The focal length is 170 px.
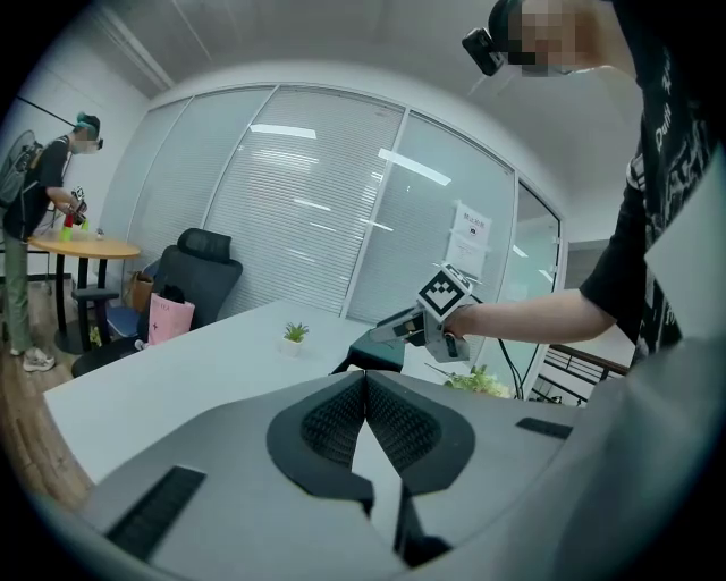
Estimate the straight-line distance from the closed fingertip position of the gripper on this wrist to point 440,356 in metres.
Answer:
0.217

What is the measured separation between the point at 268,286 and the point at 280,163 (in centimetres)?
81.7

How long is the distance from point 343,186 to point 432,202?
0.603m

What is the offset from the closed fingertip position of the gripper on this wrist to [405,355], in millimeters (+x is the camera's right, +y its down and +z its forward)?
(167, 220, 567)

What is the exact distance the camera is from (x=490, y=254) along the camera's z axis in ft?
3.671

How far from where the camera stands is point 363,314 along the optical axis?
105.5cm

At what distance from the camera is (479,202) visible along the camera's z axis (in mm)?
1079

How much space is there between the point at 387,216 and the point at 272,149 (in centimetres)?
93.3

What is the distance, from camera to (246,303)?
97.2cm

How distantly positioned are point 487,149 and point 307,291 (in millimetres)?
1852

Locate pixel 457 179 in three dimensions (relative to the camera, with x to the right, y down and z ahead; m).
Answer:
(0.699, -0.819, 1.048)

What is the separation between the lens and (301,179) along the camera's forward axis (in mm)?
944

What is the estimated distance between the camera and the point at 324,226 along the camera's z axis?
0.985 metres

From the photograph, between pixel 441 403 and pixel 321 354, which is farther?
pixel 321 354

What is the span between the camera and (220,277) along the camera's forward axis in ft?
2.656

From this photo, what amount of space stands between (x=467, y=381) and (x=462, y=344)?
0.853 feet

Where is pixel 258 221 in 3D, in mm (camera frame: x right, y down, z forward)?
(-663, -431, 940)

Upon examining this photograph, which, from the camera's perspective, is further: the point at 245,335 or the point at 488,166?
the point at 488,166

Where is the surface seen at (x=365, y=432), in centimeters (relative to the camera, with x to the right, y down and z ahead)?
(0.4, 25.0, 24.9)

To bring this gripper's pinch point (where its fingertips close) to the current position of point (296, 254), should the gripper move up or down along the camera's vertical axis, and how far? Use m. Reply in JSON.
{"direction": "up", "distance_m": 0.267}

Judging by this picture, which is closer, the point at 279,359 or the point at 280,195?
the point at 279,359

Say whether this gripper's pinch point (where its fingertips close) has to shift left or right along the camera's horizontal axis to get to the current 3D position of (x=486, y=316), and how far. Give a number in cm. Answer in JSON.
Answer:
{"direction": "right", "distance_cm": 17.9}

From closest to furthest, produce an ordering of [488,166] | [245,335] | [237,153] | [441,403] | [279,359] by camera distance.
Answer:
[441,403] → [279,359] → [245,335] → [237,153] → [488,166]

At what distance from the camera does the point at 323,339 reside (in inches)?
23.92

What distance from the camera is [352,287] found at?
3.298 feet

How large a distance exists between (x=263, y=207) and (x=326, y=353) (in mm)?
986

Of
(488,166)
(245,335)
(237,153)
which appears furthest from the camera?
(488,166)
